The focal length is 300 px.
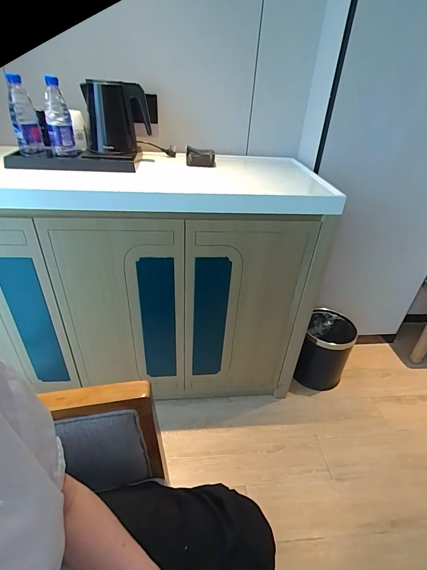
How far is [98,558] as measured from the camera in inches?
15.02

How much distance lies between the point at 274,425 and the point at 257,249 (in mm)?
707

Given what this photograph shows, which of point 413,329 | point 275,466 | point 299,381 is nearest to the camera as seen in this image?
point 275,466

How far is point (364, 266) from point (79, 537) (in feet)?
4.798

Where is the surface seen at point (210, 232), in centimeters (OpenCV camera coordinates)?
(-0.7, -13.8, 79.2)

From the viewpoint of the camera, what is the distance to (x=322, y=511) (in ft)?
3.006

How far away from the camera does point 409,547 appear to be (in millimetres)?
856

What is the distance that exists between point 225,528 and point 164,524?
109mm

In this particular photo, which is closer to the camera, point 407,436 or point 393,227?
point 407,436

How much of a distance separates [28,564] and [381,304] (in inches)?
61.56

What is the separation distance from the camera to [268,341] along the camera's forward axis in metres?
1.033

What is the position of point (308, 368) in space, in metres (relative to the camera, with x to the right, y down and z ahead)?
(0.385, 0.338, 1.222)

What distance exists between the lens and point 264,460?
1033 mm

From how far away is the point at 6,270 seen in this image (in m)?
0.791

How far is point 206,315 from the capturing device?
98.6cm

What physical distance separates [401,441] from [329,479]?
1.134 feet

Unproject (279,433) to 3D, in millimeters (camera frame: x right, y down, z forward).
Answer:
(244, 548, 1117)

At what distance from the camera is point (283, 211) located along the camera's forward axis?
30.51 inches

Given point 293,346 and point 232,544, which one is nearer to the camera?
point 232,544

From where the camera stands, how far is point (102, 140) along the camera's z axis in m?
0.896

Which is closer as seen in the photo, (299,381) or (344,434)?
(344,434)

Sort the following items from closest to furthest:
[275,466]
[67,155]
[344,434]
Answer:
[67,155], [275,466], [344,434]

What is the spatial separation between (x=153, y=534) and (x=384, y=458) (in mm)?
960
